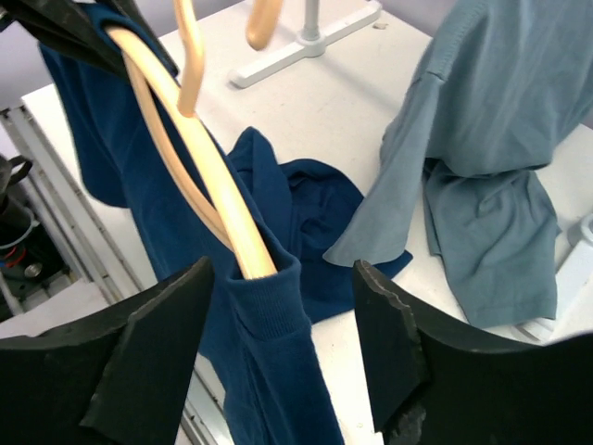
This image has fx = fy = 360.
[request] Compare the surface at x=363, y=138 with the t-shirt at x=269, y=371: which one is closer to the camera? Answer in a sentence.
[reply] The t-shirt at x=269, y=371 is the nearer one.
[request] What's the camera-distance offset of the surface at x=313, y=77 beyond the surface at x=182, y=120? (in centimetres) Tell me briefly.
[reply] by 51.3 centimeters
[request] What distance separates the surface at x=574, y=259 from the camera? (in centimetres) Answer in a sentence.
[reply] The camera is 45.0 centimeters from the surface at x=574, y=259.
[request] what is distance of the surface at x=369, y=320 to the camera
(in centimetres) Tell me briefly.
[reply] 12.3 centimeters, roughly.
[request] The surface at x=479, y=315 is how far from the camera? (in centimetres) Answer in a sentence.
[reply] It's about 41.6 centimeters away.
[request] From the camera, how far is the surface at x=146, y=229? (in centimetres) Tell me briefly.
[reply] Approximately 23.2 centimeters.
[request] What distance is there between the surface at x=479, y=315 and the t-shirt at x=269, y=371? (in centimetres) Tell me briefly.
[reply] 36.6 centimeters or so.
